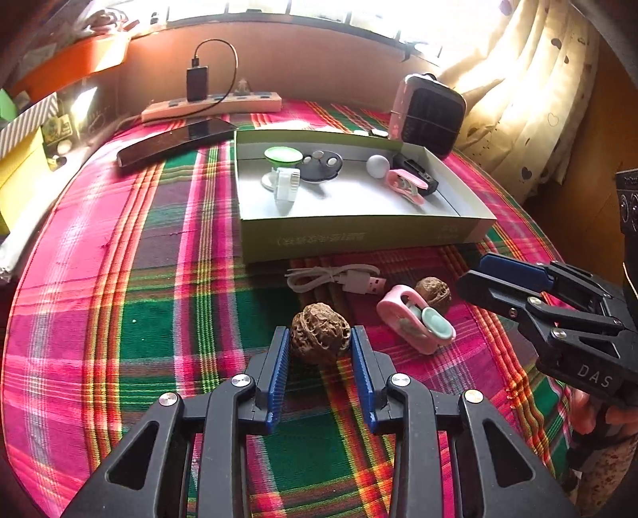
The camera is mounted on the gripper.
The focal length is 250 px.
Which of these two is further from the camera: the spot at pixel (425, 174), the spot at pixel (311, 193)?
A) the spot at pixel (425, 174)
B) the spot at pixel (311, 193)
A
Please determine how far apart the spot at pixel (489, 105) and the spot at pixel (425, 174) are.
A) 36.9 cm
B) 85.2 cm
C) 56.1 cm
C
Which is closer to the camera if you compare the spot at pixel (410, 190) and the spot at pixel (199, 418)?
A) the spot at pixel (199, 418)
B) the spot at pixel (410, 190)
A
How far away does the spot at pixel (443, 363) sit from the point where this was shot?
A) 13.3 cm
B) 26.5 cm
A
